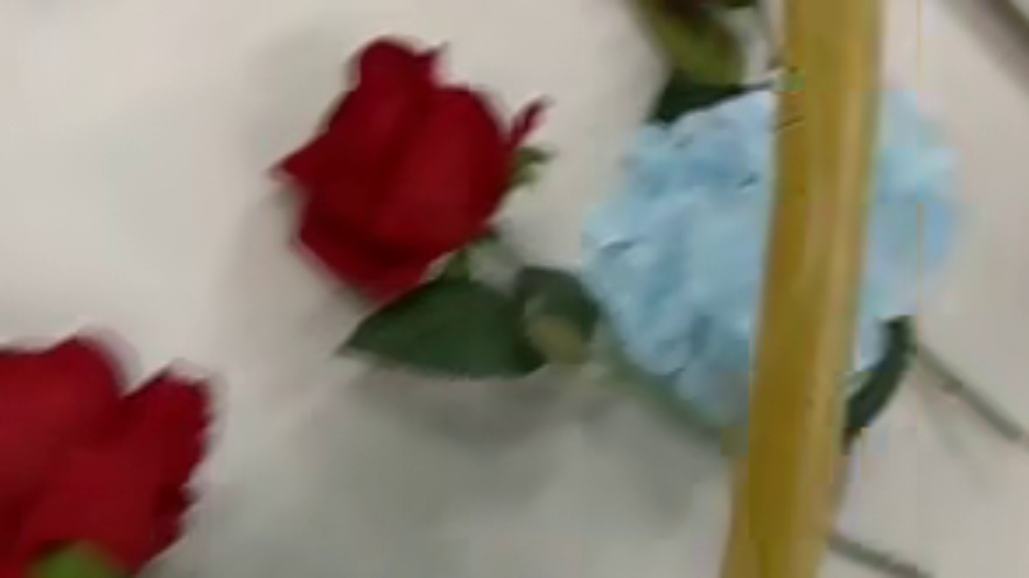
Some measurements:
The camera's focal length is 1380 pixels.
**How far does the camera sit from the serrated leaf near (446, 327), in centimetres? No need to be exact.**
Looks like 44 cm.

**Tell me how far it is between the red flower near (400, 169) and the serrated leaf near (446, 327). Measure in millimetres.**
Around 53 mm, point to point.

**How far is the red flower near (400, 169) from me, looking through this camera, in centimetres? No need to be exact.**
Maybe 43 cm.

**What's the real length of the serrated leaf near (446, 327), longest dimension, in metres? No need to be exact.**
0.05 m, roughly.

